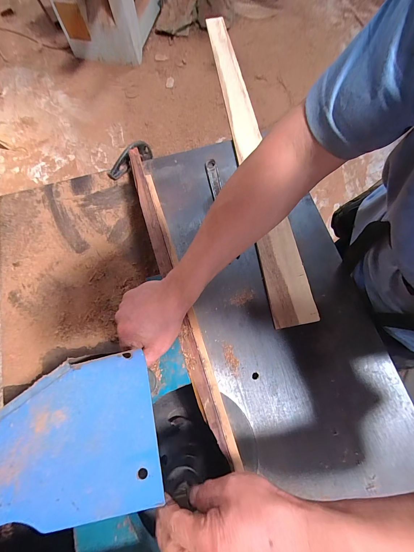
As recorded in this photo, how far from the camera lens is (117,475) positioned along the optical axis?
26.2cm

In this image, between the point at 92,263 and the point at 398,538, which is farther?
the point at 92,263

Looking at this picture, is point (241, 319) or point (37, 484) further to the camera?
point (241, 319)

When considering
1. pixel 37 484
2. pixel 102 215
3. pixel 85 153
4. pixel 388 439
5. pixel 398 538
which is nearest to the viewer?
pixel 398 538

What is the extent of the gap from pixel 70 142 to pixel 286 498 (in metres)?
1.911

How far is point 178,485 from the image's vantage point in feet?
0.982

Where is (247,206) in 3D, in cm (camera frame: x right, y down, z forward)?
(4.6, -7.9, 29.5)

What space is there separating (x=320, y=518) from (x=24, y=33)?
8.847ft

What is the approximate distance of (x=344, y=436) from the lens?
1.362ft

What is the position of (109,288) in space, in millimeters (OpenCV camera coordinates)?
(-189, 24, 505)

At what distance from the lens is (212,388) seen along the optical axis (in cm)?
35.4

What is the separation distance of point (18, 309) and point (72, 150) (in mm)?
1436

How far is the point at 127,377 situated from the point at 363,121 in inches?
13.53

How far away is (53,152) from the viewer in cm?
156.2

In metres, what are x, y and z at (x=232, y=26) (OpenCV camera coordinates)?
(0.189, -1.876, 1.948)

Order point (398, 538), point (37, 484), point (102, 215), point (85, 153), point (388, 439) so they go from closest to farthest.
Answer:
point (398, 538)
point (37, 484)
point (388, 439)
point (102, 215)
point (85, 153)

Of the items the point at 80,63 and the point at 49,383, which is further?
the point at 80,63

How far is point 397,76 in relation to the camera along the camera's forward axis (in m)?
0.205

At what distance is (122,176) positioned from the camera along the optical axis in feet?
1.921

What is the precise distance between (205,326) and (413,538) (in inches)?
13.41

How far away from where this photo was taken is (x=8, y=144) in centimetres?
153.0

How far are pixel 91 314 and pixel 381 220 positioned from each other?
526 millimetres

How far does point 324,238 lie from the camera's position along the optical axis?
1.740ft
